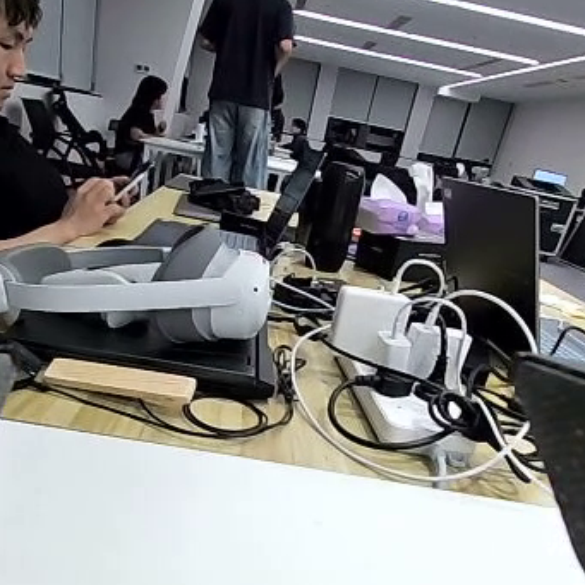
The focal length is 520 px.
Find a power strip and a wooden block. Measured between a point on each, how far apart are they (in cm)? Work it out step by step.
Power strip: pixel (398, 421), depth ≈ 45.8 cm
Wooden block: pixel (158, 388), depth ≈ 43.4 cm
Difference in the image plane ≈ 21.0 cm
Depth difference = 45.8 - 43.4 = 2.4 cm
Total distance = sqrt(difference in the image plane^2 + depth difference^2) = sqrt(21.0^2 + 2.4^2) = 21.1 cm
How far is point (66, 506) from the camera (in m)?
0.314
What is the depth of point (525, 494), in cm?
43.5
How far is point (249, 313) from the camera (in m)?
0.487
